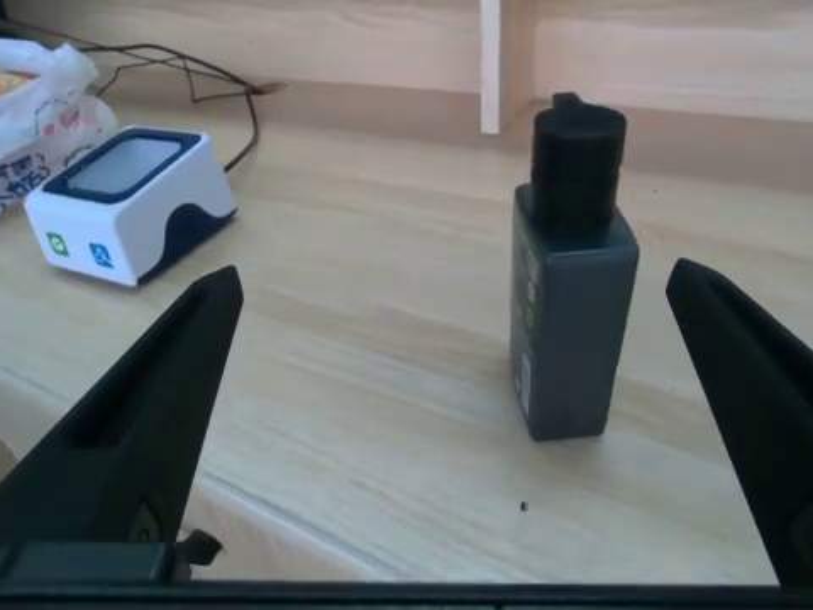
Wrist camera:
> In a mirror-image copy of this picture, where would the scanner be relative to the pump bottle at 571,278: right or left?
right
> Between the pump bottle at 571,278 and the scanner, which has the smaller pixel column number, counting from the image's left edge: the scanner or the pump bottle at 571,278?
the scanner
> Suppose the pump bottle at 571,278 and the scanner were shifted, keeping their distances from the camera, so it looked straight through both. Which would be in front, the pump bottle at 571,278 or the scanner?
the pump bottle
